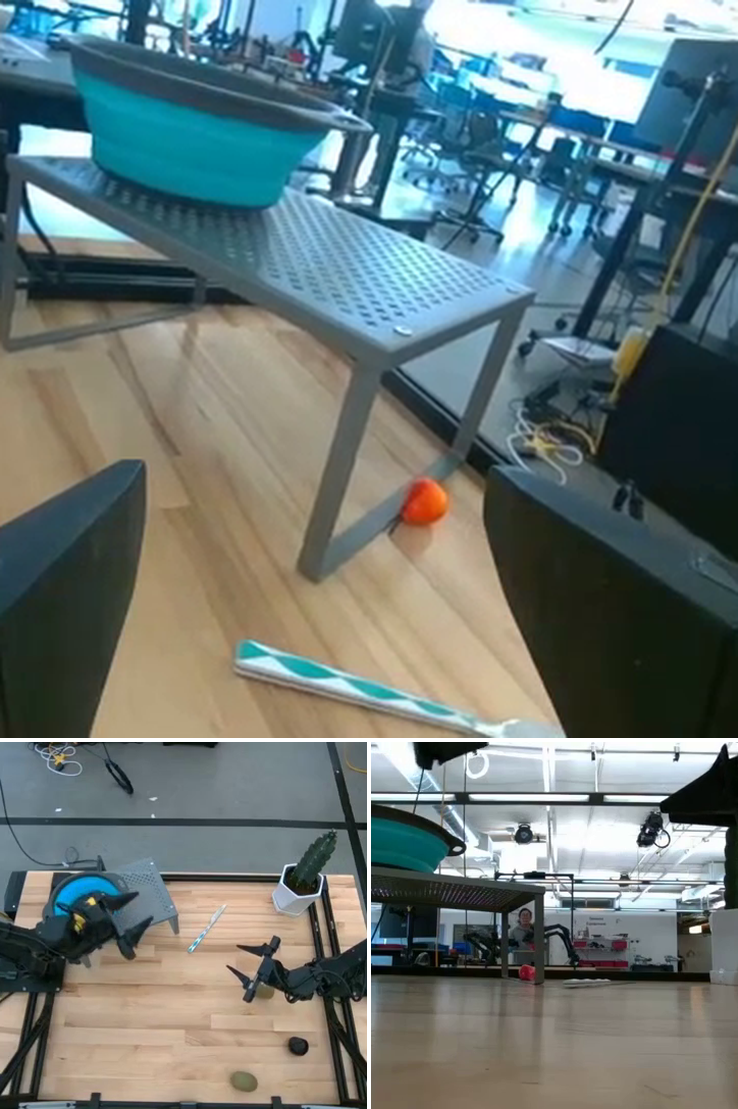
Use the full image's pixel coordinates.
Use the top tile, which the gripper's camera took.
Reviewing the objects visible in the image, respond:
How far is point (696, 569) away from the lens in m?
0.07

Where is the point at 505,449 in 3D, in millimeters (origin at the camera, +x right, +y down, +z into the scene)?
(112, 68, 583)

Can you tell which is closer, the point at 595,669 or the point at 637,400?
the point at 595,669

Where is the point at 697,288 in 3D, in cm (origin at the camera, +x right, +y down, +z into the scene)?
(136.4, -34.1, 303.1)

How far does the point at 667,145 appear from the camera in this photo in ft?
9.60

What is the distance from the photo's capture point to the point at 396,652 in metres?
0.36

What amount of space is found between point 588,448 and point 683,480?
0.38 m

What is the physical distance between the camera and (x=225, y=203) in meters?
0.44

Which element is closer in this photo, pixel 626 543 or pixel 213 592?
pixel 626 543

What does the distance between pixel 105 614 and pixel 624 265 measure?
3894 millimetres

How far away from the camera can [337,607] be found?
0.38m

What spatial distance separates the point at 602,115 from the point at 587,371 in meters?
2.18

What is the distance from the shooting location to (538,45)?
4.72 m

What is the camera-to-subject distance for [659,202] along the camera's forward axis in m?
2.86

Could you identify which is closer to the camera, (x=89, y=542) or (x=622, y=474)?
(x=89, y=542)

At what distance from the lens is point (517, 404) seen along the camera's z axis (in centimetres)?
292.5

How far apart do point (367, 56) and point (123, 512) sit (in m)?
4.79
